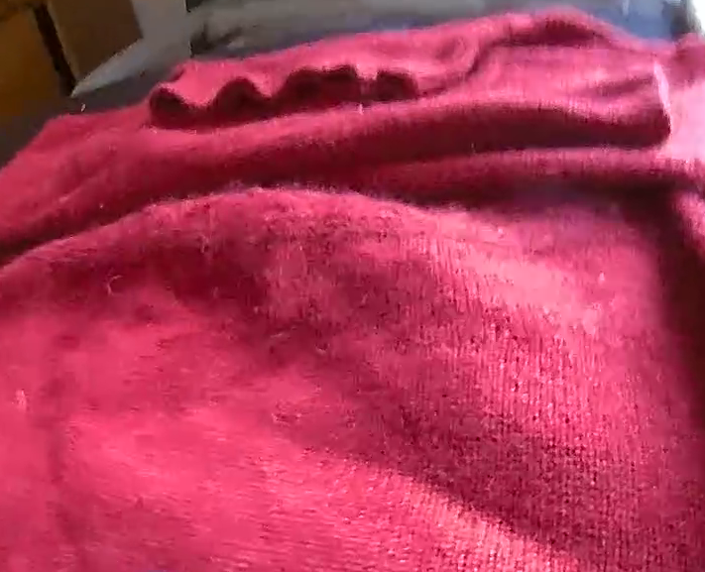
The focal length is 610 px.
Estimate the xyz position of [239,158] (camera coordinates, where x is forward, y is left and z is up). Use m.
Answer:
(0.224, 0.043, 0.049)

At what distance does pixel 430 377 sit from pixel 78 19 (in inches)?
62.61

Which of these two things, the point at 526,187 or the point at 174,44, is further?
the point at 174,44

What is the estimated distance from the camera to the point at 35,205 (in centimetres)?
28.5

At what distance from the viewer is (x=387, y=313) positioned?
15.1cm

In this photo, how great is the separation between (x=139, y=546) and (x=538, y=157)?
0.160m

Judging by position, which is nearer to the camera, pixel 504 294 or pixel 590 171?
pixel 504 294

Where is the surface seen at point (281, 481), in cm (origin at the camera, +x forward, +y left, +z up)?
(12.9, 1.7, -4.2)

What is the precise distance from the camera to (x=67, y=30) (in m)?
1.317

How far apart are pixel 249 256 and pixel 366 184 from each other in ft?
0.172

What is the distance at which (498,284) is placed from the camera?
146 mm

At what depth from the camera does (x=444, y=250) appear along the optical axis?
0.514ft

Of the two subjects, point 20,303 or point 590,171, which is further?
point 20,303

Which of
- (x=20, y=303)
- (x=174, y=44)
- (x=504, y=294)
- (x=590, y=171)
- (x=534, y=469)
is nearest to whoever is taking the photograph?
(x=534, y=469)

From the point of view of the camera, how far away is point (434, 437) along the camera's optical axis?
12.5 cm

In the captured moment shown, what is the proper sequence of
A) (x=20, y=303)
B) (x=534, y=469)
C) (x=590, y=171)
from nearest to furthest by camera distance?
1. (x=534, y=469)
2. (x=590, y=171)
3. (x=20, y=303)

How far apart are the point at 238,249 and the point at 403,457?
0.283 feet

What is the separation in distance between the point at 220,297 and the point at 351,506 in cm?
8.6

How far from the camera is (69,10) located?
131.4 centimetres

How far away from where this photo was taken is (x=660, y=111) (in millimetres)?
182

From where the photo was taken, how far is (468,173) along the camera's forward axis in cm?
19.4

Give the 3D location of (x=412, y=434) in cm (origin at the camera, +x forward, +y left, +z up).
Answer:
(12.8, -1.3, -3.2)

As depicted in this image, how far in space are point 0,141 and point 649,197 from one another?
0.746 meters
